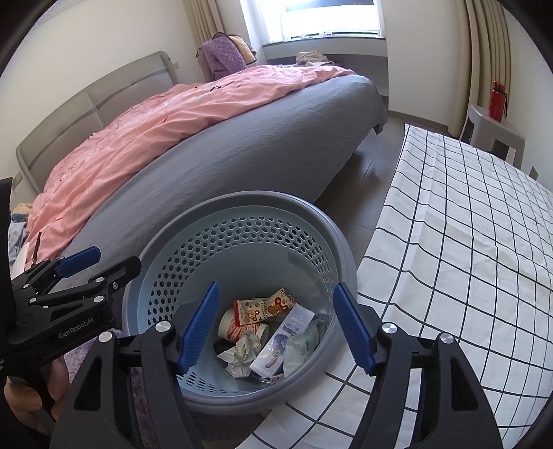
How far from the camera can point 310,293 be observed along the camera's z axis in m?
0.345

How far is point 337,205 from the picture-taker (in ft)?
3.085

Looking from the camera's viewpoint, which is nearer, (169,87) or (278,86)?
(278,86)

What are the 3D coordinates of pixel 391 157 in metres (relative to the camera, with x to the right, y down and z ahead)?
(0.718, -0.463, 1.129)

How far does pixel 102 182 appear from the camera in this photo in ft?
1.114

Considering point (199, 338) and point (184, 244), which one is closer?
point (199, 338)

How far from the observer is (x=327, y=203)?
958mm

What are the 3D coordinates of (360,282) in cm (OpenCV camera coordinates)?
(8.1, 4.9, 18.9)

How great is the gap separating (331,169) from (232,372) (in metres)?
0.635

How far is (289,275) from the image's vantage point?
36.6 cm

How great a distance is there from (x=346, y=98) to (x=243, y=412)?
841mm

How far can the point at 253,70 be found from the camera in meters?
1.020

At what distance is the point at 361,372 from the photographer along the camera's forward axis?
133mm

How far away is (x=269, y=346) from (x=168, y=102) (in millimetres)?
1454

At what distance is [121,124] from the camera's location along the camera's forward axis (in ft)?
4.064

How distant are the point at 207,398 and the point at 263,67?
147.9 cm

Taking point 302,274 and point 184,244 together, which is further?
point 302,274

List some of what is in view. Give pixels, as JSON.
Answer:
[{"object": "white checked cloth", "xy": [466, 224]}]
